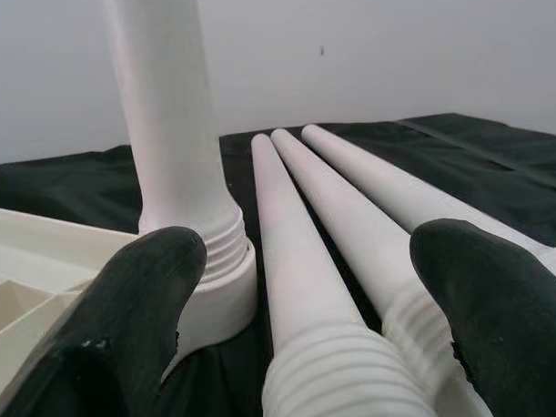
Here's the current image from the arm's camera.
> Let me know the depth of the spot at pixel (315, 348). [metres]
About 0.10 m.
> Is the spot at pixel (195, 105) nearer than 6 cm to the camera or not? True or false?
False.
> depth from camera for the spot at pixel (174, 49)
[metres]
About 0.12 m.
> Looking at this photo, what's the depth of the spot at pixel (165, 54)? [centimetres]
About 12 cm.
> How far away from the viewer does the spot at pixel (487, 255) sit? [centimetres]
About 7 cm.
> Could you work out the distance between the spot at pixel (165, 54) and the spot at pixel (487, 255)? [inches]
About 4 in.
